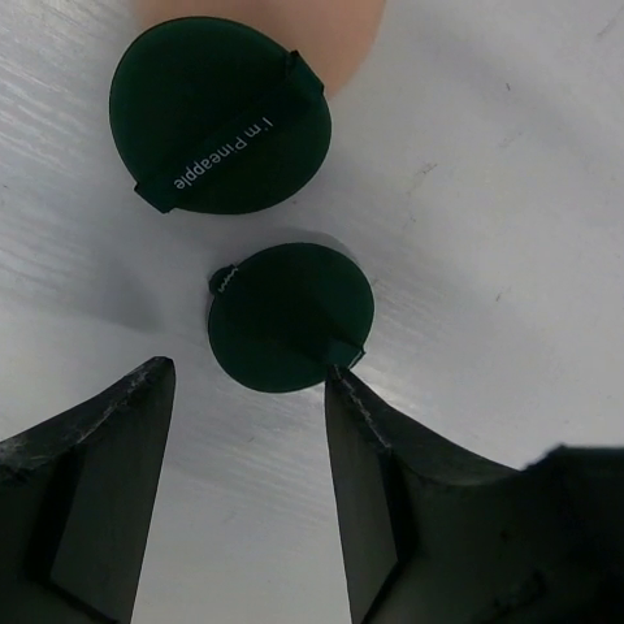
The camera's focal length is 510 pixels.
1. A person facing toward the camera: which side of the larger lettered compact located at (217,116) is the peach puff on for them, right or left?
Left.
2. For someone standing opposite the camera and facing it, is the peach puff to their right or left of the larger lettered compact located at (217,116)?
Left.
